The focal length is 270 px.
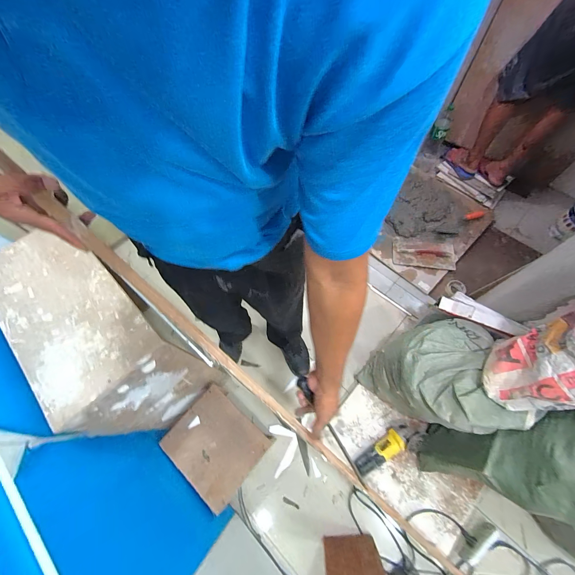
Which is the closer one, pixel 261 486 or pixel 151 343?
pixel 151 343

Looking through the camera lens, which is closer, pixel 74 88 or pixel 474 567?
pixel 74 88

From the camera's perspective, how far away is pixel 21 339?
26.89 inches

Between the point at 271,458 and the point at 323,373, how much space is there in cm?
83.7

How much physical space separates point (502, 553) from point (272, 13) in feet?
5.01

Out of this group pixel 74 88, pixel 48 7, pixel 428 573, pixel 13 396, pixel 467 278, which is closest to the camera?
pixel 48 7

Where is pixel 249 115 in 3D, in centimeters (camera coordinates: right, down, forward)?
(-2.3, -10.5, 16.2)

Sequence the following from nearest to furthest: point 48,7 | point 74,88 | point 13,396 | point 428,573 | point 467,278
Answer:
point 48,7 → point 74,88 → point 13,396 → point 428,573 → point 467,278

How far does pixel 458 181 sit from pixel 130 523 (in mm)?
2083

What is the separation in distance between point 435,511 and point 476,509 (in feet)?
0.50

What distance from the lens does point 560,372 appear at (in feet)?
2.00

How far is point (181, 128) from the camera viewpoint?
0.606 ft

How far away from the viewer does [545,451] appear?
2.225 feet

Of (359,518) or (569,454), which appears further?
(359,518)

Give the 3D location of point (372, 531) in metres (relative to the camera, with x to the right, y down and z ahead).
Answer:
(0.310, 0.896, 0.975)

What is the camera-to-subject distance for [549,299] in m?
0.78

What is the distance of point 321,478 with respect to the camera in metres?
1.06

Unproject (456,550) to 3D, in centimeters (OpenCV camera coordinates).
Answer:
(59.6, 92.6, 93.7)

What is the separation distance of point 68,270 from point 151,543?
2.407 feet

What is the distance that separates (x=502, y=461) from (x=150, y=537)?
95.1 cm

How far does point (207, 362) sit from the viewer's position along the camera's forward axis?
0.95 metres

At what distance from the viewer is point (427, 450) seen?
3.177ft

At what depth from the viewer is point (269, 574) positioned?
901 mm
